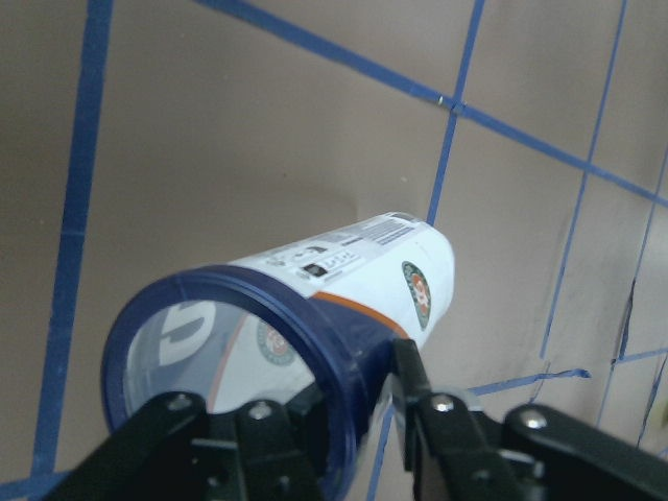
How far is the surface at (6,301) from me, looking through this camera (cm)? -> 20.4
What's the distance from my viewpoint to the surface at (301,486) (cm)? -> 7.9
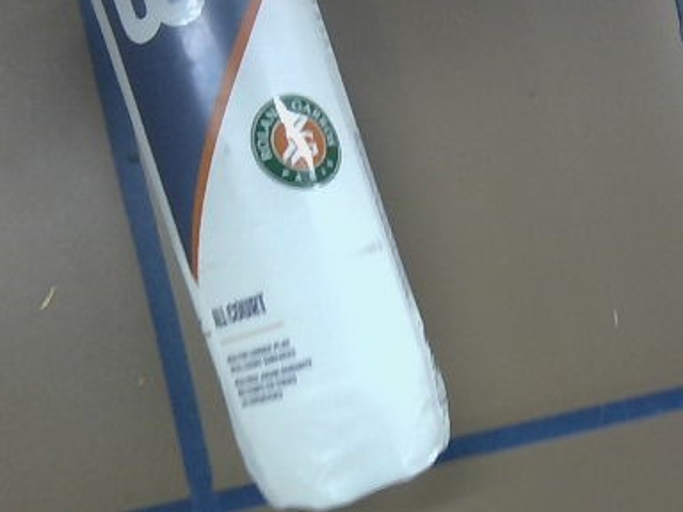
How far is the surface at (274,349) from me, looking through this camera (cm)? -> 25.9
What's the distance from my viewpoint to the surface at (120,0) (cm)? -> 27.1
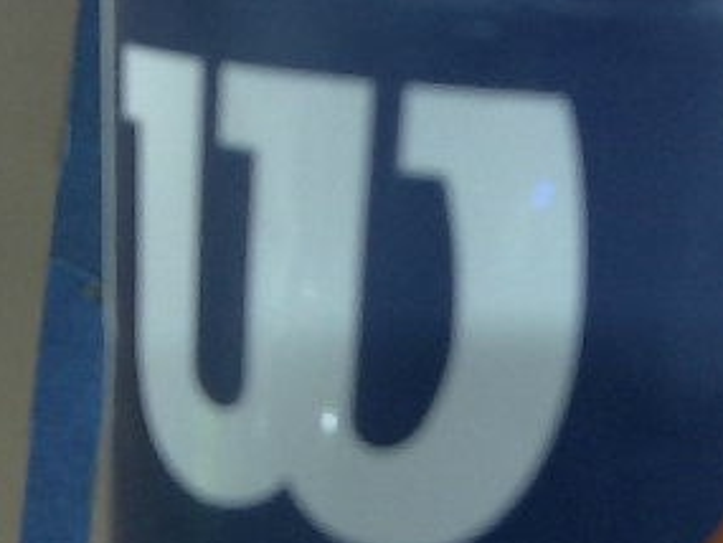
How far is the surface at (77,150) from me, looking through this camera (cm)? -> 16.9
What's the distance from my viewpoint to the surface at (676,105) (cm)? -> 15.8
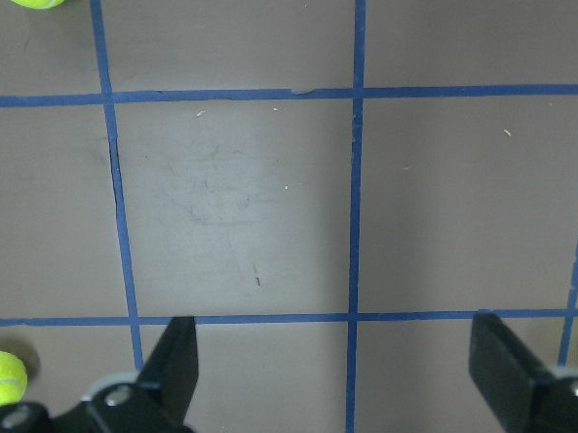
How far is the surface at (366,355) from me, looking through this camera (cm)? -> 51.4
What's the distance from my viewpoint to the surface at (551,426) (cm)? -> 8.2
